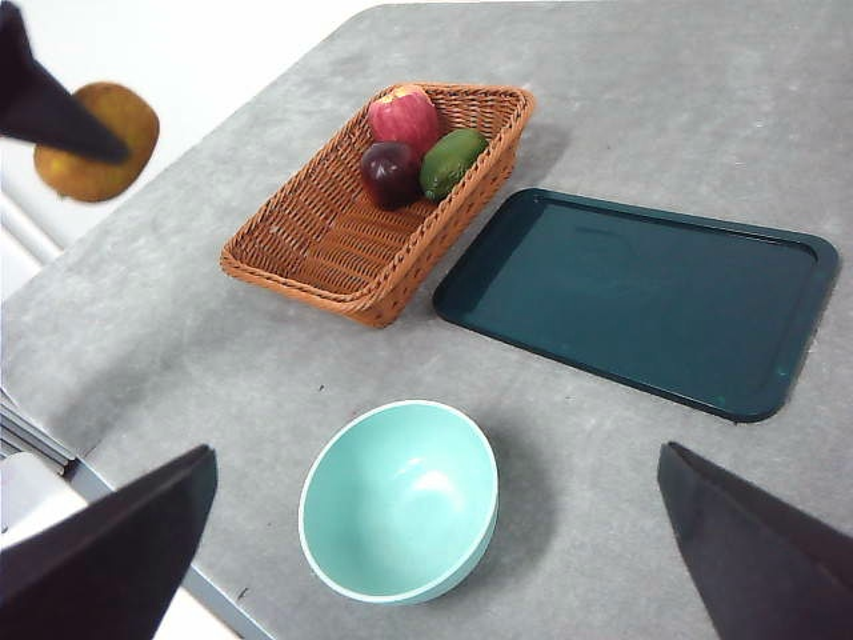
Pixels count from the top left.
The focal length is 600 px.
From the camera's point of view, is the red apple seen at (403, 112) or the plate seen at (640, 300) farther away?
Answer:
red apple
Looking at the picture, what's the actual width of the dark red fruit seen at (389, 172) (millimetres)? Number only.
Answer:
54
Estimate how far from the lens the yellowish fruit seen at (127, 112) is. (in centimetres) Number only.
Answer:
30.8
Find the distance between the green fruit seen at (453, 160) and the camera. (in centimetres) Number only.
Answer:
53.4
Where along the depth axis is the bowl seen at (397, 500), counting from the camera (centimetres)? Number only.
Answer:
38.8
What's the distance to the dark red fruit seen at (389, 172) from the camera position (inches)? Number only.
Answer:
21.7
